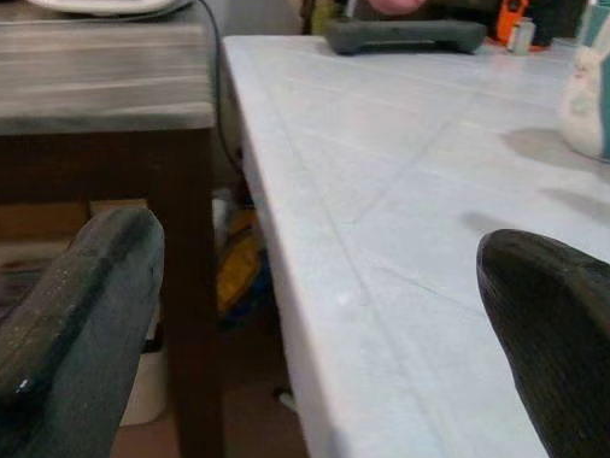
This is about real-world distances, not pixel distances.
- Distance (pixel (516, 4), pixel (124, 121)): 58.1 cm
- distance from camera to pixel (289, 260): 23.2 cm
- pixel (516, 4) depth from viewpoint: 68.7 cm
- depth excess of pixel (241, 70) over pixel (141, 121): 11.5 cm
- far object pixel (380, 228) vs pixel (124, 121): Pixel (124, 121)
